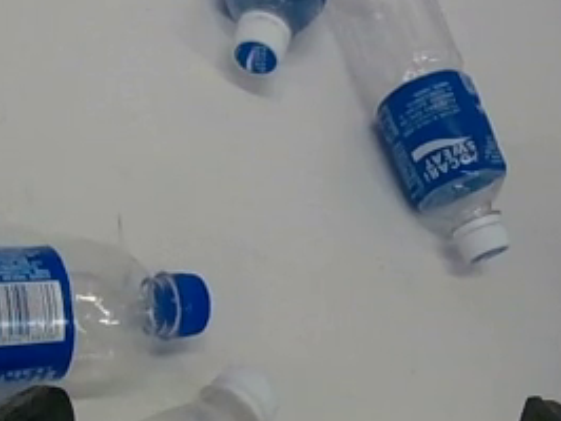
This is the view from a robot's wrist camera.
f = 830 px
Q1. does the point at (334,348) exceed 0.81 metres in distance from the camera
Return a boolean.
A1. False

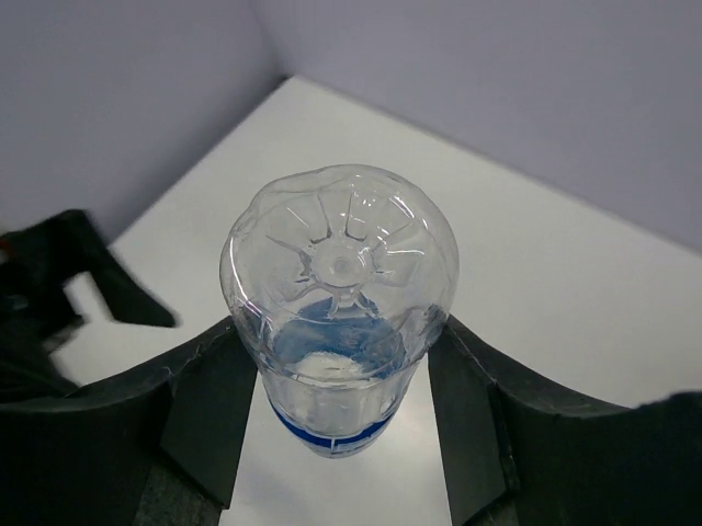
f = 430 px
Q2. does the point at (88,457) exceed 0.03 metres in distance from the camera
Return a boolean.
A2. True

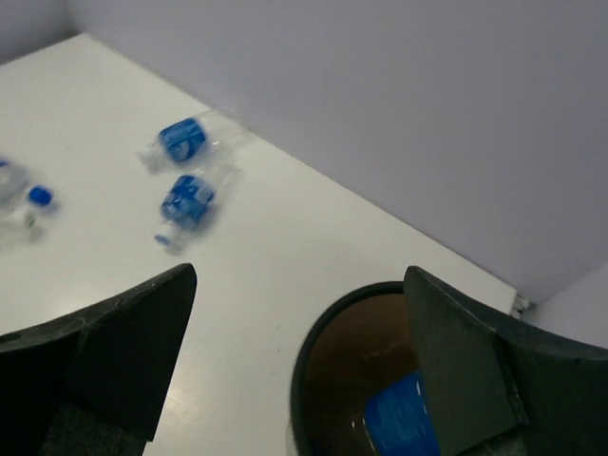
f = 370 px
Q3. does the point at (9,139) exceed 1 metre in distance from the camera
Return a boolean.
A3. False

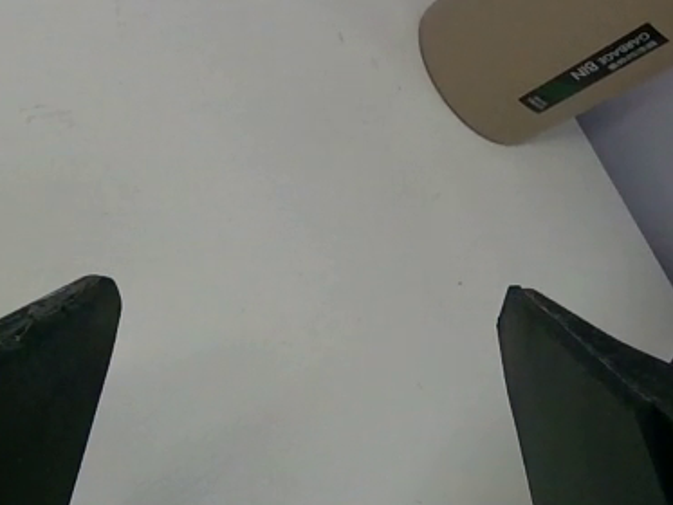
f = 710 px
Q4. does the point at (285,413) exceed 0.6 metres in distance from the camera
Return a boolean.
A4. False

